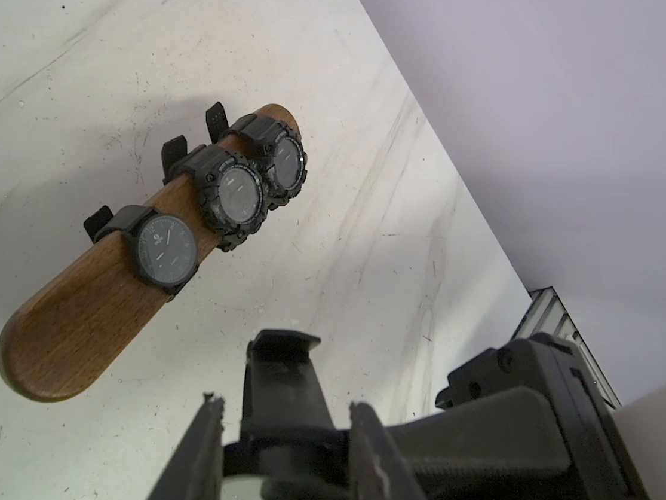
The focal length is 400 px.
The chunky watch located at (281, 159) vs. the brown wooden stand located at (78, 323): which is farther from the gripper fingertips?

the chunky watch

Based on this photo, does the black watch located at (162, 238) appear left of the end effector? Return a boolean.

true

From the brown wooden stand located at (78, 323), which vertical direction in the image leads to the black watch located at (162, 238)? Say up or down.

up

